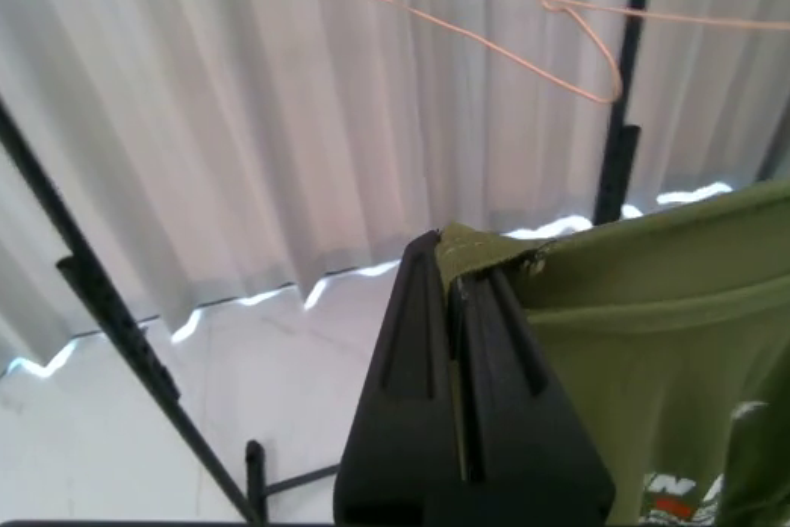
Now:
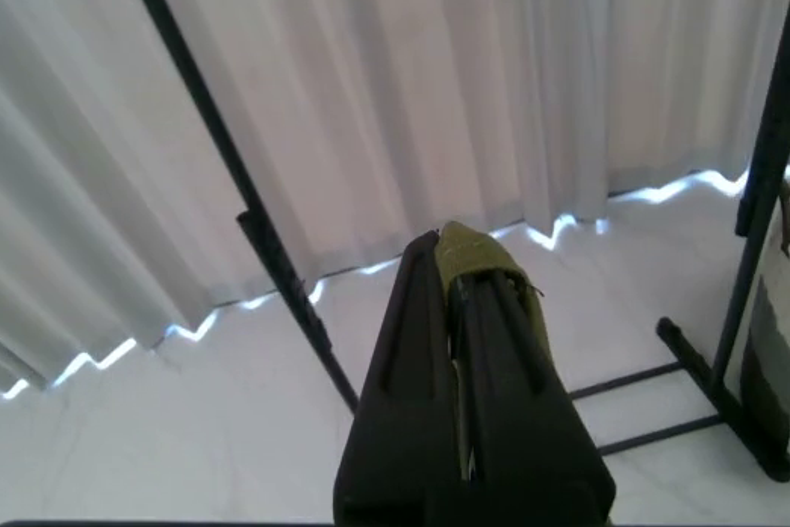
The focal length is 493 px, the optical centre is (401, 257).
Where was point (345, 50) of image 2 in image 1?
[225, 76]
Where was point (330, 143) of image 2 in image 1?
[208, 169]
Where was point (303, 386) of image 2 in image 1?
[166, 429]
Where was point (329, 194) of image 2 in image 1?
[206, 221]
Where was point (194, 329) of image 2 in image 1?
[44, 363]
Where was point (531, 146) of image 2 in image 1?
[416, 184]
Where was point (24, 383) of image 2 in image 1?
out of view
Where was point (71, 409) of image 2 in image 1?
out of view
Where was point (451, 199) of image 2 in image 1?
[337, 231]
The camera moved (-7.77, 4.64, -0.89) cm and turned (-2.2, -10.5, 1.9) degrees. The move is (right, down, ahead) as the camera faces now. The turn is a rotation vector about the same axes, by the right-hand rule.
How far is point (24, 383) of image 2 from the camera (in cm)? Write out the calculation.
Same point in image 1: out of view, so can't triangulate
Estimated depth: about 159.8 cm
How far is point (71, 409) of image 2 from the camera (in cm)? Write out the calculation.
Same point in image 1: out of view, so can't triangulate
Estimated depth: about 148.5 cm
